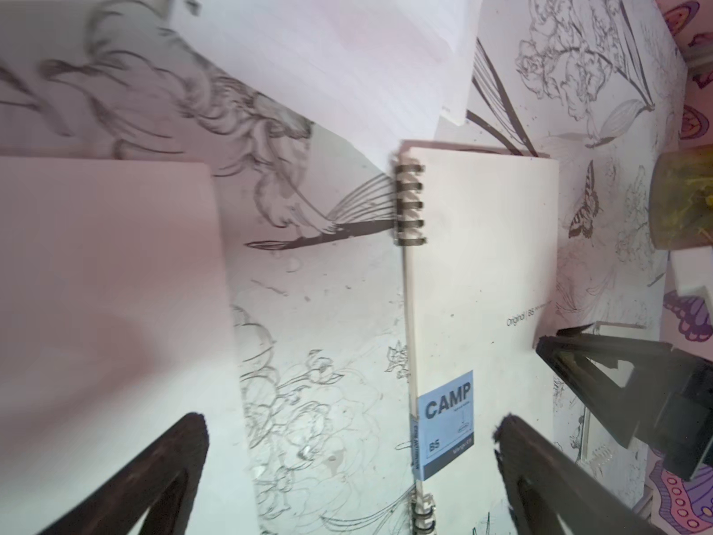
Which sits further from the lens, point (596, 23) or point (185, 340)? Tell me briefly.
Comparing point (596, 23) and point (185, 340), the more distant object is point (596, 23).
Check whether the distance from the camera to point (141, 379) exceeds 5 centimetres.
yes
From the camera's point of view, is point (108, 295) more than 4.2 centimetres away?
yes
Along the viewing direction, how far away is point (669, 39)? Tell me briefly.
Point (669, 39) has a depth from the camera of 44.1 centimetres.
